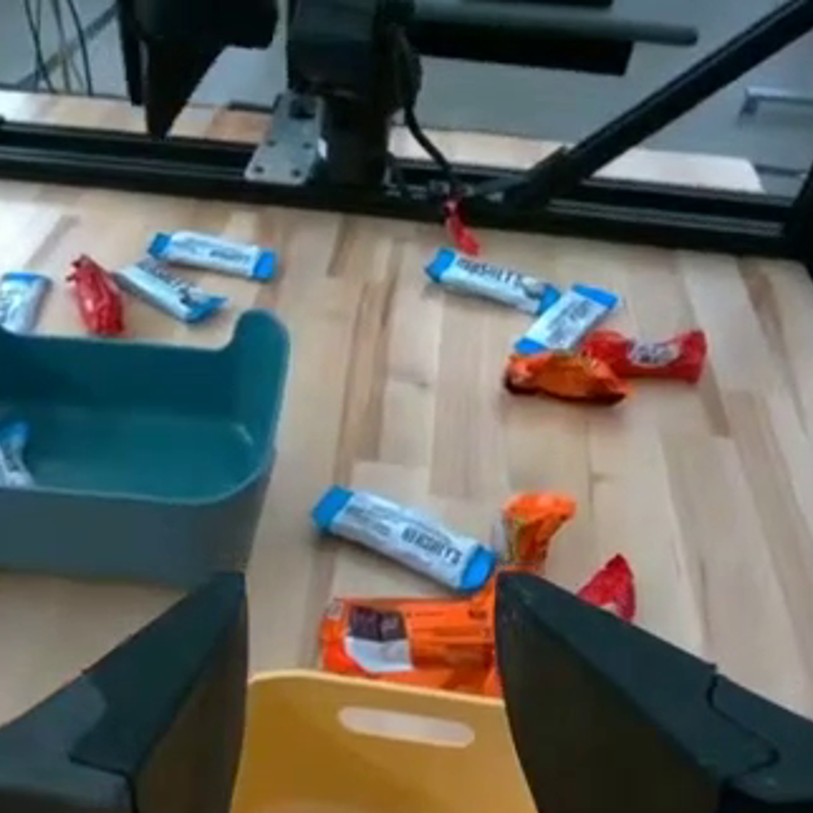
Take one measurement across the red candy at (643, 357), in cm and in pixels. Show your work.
Actual size ≈ 7.4 cm
Edges: (589, 357), (705, 357)
Apparent size = 705 - 589 = 116 px
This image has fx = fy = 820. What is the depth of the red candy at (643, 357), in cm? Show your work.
Depth = focal length · actual size / apparent size = 820 · 7.4 / 116 = 52.3 cm
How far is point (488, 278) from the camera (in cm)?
57.8
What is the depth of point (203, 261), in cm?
59.7
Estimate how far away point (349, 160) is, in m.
0.646
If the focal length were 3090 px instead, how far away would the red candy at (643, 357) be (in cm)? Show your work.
Depth = focal length · actual size / apparent size = 3090 · 7.4 / 116 = 197.1 cm
